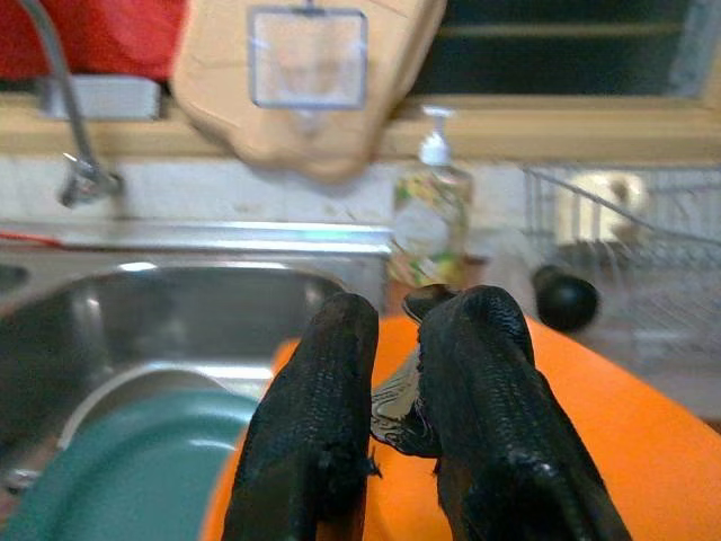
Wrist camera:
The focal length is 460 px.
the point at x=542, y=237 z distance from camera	543 millimetres
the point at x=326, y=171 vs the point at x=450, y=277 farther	the point at x=326, y=171
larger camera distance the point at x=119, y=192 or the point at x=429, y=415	the point at x=119, y=192
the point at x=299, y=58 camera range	496 millimetres
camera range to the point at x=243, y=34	530 millimetres
